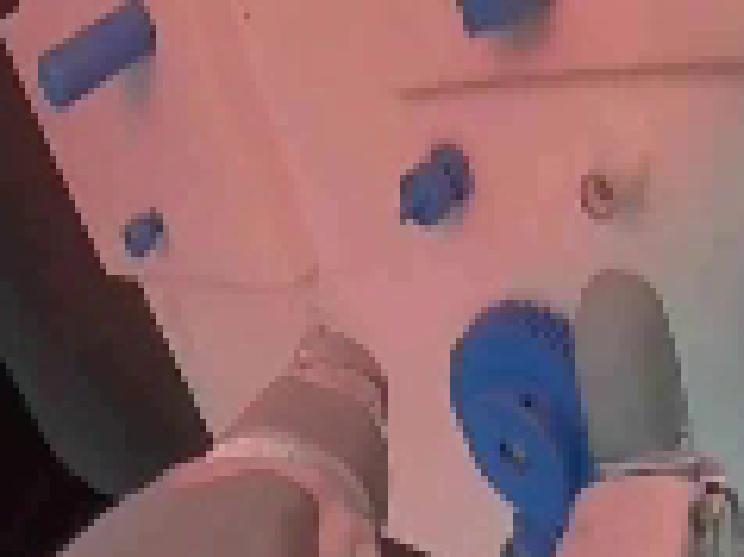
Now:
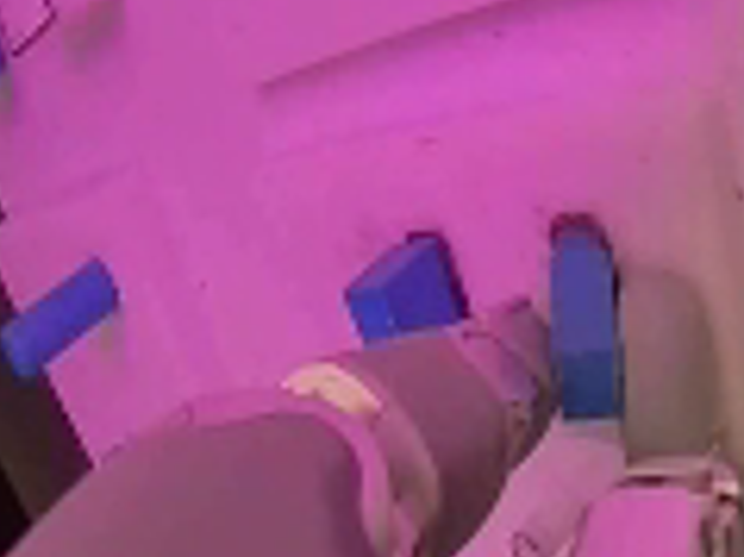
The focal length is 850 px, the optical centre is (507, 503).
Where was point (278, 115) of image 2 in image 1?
out of view
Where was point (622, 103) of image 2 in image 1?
out of view
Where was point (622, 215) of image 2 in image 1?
out of view
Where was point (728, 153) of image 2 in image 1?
out of view
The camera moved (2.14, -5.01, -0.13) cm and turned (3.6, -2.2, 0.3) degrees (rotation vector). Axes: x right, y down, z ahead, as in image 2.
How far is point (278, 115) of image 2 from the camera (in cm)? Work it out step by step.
Same point in image 1: out of view, so can't triangulate
Depth by eye ≈ 18.1 cm
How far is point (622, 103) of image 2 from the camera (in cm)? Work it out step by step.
Same point in image 1: out of view, so can't triangulate
Depth by eye ≈ 12.2 cm
